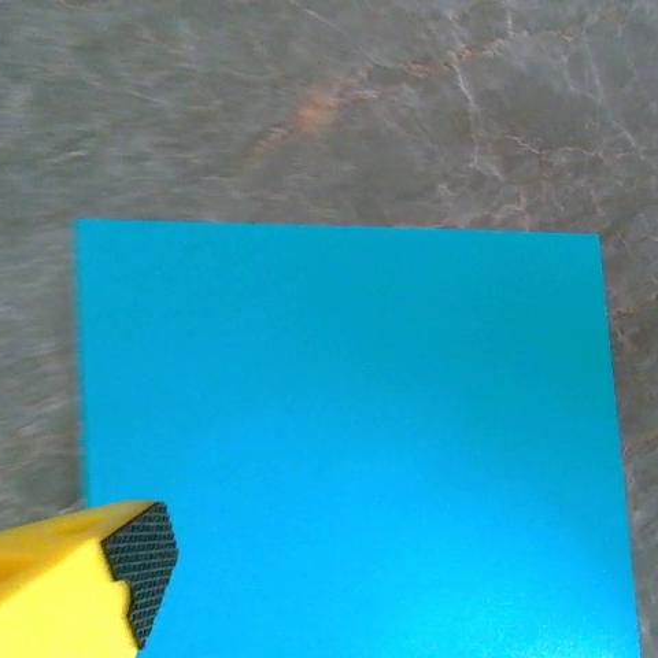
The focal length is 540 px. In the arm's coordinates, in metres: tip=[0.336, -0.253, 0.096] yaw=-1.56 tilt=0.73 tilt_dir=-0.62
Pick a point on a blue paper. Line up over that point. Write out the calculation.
Blue paper: pixel (366, 414)
Going straight down, the gripper lands at: (296, 470)
Offset right in the picture ~ 0.023 m
Offset up in the picture ~ 0.016 m
Picture right, in the arm's axes = (cos(yaw), sin(yaw)) = (cos(-1.56), sin(-1.56)) = (0.011, -1.000)
Picture up, in the arm's axes = (-sin(yaw), cos(yaw)) = (1.000, 0.011)
Move = offset right * picture right + offset up * picture up = 0.023 * (0.011, -1.000) + 0.016 * (1.000, 0.011) = (0.016, -0.023) m
New position = tip + move = (0.336, -0.253) + (0.016, -0.023) = (0.352, -0.276) m
Length of the move = sqrt(0.016**2 + (-0.023)**2) = 0.028 m
Already lined up (within 0.02 m)? 0.028 >= 0.02, so no
